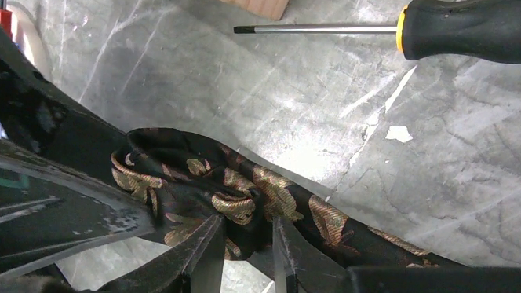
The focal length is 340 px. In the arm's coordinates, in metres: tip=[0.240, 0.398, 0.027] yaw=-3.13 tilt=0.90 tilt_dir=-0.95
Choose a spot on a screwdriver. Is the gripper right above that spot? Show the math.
Screwdriver: at (502, 27)
Spot straight below the gripper: (249, 222)
Error right in the picture ≈ 0.086 m
Error up in the picture ≈ 0.068 m
Picture right, in the arm's axes = (cos(yaw), sin(yaw)) = (cos(-3.13), sin(-3.13)) = (-1.000, -0.012)
Picture up, in the arm's axes = (-sin(yaw), cos(yaw)) = (0.012, -1.000)
Move = error right × picture right + error up × picture up = 0.086 × (-1.000, -0.012) + 0.068 × (0.012, -1.000) = (-0.085, -0.069) m
New position = tip + move = (0.240, 0.398) + (-0.085, -0.069) = (0.155, 0.329) m
Length of the move = √((-0.085)² + (-0.069)²) = 0.109 m
Lined up (within 0.02 m)? 0.109 ≥ 0.02, so no
